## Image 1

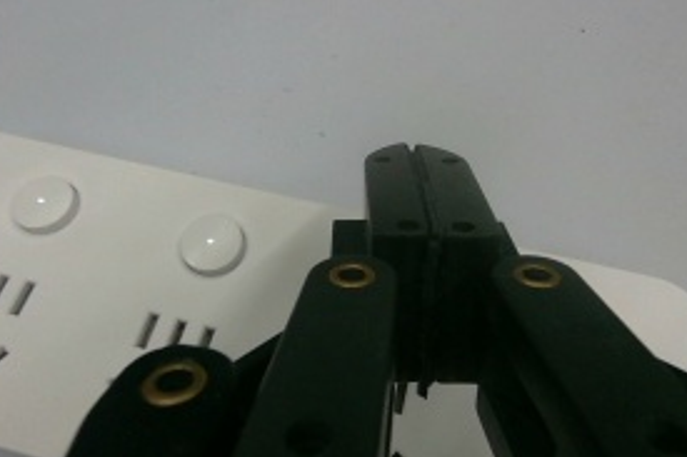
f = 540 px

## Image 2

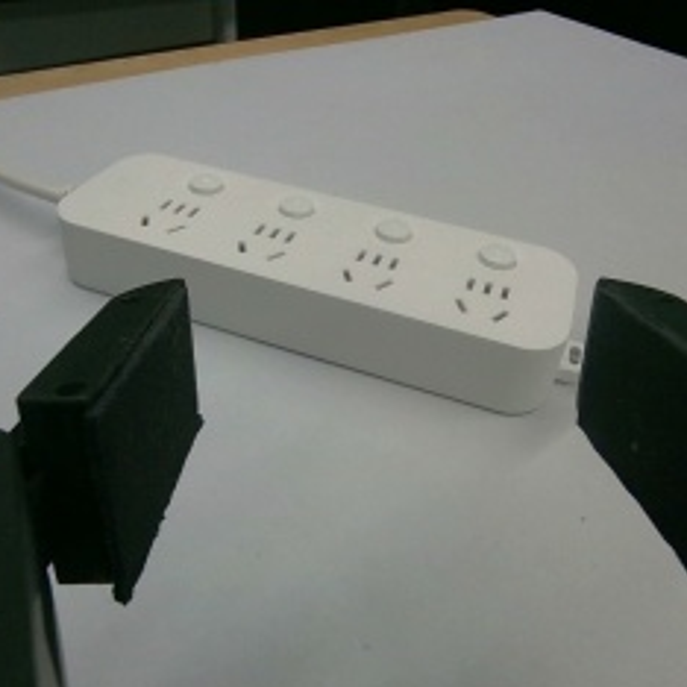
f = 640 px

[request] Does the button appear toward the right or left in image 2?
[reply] right
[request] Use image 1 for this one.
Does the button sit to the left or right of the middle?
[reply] left
